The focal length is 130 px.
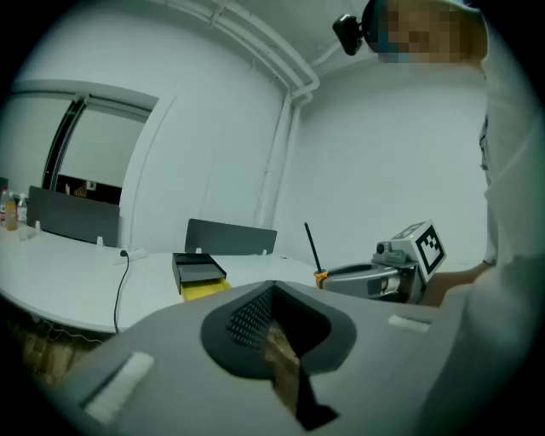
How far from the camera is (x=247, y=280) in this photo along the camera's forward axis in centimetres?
65.1

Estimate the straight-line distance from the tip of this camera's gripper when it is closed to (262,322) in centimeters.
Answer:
4.2

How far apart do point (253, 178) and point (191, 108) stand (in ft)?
2.619

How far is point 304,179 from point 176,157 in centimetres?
117.2

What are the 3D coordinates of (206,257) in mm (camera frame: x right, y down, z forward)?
(-362, 219, 641)

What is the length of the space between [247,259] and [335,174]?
108.7 centimetres

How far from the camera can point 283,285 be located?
0.094 meters

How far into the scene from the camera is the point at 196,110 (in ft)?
2.422

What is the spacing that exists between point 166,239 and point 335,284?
1.005 m

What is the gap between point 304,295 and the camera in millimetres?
73

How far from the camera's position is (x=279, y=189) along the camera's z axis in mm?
1384

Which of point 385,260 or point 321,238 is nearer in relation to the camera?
point 385,260

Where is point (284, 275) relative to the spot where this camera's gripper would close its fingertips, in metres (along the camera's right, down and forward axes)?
(0.073, 0.339, 0.714)

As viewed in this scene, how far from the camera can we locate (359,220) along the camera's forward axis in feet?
3.013

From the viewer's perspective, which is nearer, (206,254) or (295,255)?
(206,254)

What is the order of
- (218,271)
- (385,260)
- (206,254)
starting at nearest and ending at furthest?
(385,260) < (218,271) < (206,254)

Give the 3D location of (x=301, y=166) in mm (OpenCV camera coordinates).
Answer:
(317, -577, 1375)

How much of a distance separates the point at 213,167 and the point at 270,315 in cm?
105.8

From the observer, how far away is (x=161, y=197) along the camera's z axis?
0.692 metres

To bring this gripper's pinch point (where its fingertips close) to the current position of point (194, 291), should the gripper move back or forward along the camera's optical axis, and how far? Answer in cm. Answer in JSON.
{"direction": "forward", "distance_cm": 31.6}

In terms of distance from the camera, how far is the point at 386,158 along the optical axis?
81.1 cm

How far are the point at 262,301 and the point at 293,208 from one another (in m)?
1.304

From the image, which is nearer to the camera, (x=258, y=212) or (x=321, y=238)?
(x=321, y=238)

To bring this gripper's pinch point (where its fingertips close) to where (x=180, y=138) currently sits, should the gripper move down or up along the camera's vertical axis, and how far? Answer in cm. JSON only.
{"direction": "up", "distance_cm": 62.0}

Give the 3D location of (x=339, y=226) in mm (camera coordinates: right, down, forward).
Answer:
(568, 73, 1027)

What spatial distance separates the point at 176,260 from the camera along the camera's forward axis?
501 millimetres

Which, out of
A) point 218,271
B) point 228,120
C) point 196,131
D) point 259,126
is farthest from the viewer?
point 259,126
